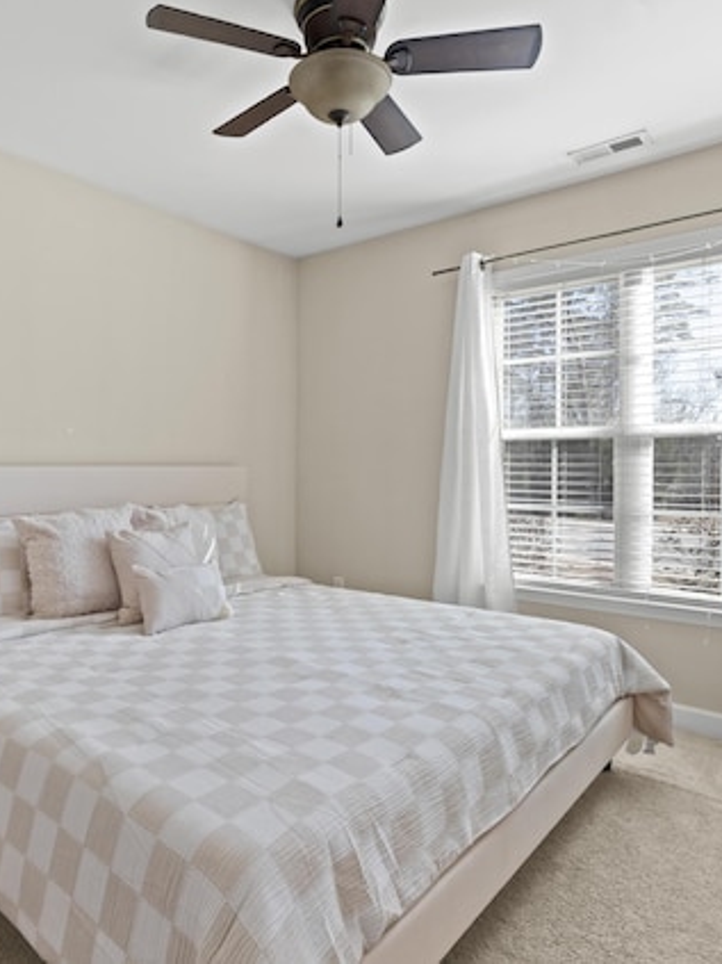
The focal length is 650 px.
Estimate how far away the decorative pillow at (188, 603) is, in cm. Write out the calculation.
Edge pixels: (138, 599), (228, 599)
Actual size ≈ 34.0 cm
Apparent size = 228 - 138 = 90 px
Depth = focal length * actual size / apparent size = 650 * 34.0 / 90 = 245.6 cm
